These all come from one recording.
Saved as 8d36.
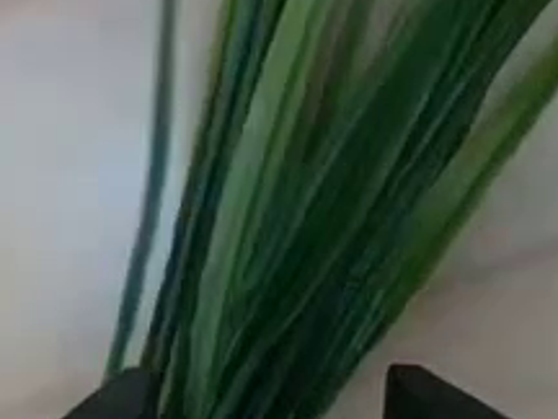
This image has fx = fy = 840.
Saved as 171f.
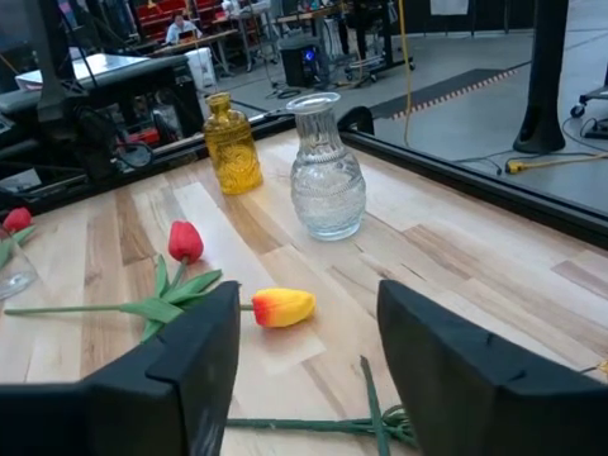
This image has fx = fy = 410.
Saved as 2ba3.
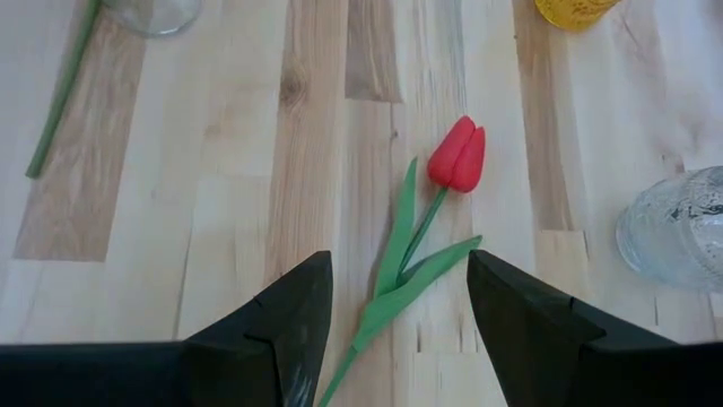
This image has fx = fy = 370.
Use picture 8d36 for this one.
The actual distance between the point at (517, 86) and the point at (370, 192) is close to 25 mm.
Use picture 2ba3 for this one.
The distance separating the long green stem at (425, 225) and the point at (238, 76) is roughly 159 mm.
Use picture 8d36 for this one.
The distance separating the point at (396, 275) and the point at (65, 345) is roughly 52 mm.
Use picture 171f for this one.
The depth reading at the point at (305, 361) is 281 mm.
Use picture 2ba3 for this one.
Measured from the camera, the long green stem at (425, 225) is 232 mm away.
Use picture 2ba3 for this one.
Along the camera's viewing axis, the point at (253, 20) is 256 mm out.
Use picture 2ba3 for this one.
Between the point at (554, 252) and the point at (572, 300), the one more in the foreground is the point at (572, 300).
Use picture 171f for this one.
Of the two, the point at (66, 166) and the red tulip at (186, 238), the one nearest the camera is the red tulip at (186, 238).
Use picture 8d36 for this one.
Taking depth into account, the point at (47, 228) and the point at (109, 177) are 13 mm apart.
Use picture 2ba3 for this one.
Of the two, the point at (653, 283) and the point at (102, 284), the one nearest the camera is the point at (102, 284).
